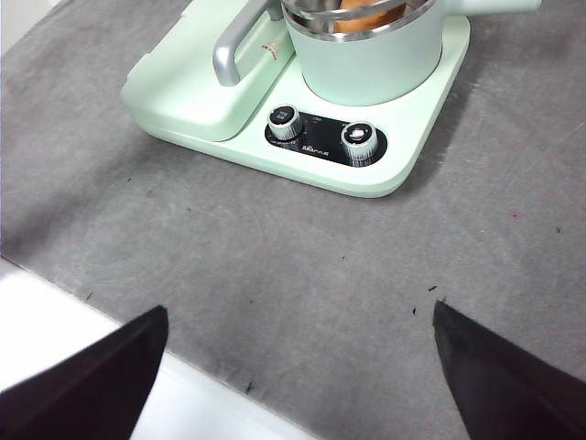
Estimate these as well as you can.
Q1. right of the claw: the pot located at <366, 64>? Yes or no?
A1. Yes

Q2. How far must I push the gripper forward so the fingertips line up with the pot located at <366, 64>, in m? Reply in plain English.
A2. In the pointing direction, the distance still to close between the jaws and the pot located at <366, 64> is 0.307 m.

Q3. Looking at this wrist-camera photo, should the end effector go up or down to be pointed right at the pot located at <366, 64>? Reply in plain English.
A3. Per the wrist feed, pointing the jaws at the pot located at <366, 64> needs a move up.

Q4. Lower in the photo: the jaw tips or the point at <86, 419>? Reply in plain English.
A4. In the photo, the point at <86, 419> appears lower than the jaw tips.

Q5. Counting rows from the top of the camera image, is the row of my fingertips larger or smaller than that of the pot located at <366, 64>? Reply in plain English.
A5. The row number is larger for the fingertips.

